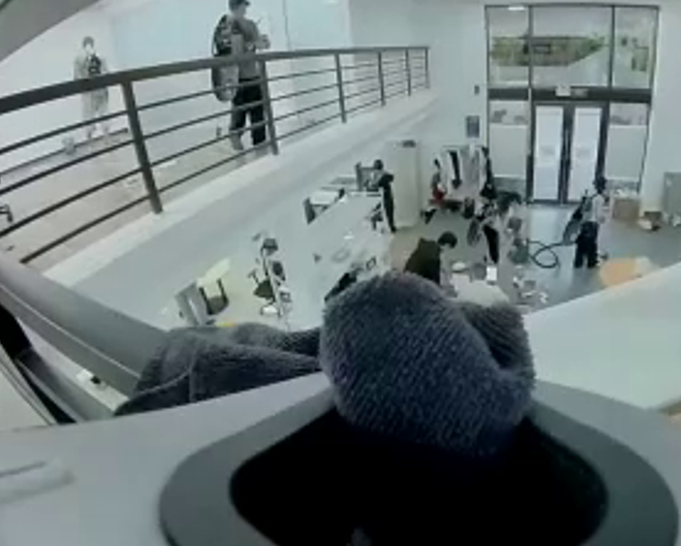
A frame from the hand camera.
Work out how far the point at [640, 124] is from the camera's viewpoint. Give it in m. 4.881m, roughly.
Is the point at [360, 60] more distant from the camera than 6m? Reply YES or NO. NO
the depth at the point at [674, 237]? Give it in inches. 195.9in, roughly.
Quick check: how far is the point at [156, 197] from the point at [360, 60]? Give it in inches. Close to 121.5in.
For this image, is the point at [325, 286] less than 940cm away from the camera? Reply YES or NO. YES
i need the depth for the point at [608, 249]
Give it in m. It's 5.048m away.
